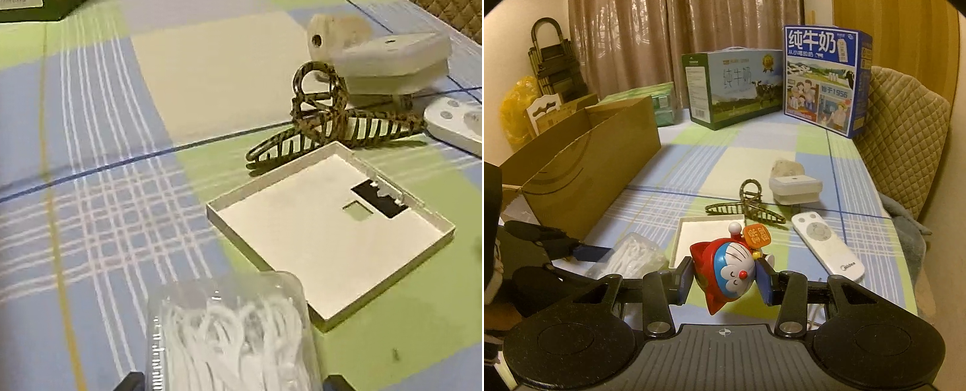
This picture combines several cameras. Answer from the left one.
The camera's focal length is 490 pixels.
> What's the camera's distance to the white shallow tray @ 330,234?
approximately 23.2 cm
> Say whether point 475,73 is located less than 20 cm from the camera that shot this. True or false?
false
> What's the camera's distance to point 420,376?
approximately 17.4 cm
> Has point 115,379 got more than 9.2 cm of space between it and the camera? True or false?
true
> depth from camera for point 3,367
approximately 17.8 cm
